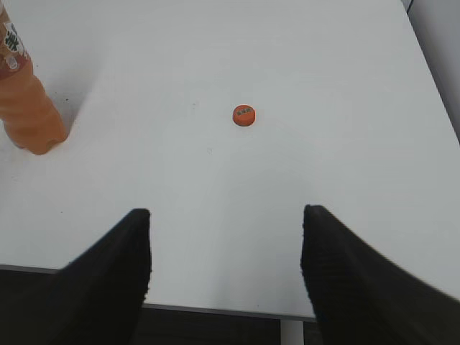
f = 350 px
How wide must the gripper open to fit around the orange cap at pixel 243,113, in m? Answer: That'd be about 0.029 m.
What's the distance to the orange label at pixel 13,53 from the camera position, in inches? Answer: Roughly 13.2 in from the viewpoint.
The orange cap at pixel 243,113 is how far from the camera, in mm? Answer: Close to 451 mm.
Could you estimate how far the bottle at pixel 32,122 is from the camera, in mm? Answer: About 389 mm.
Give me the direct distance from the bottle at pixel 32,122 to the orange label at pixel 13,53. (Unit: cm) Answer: They're about 8.1 cm apart.
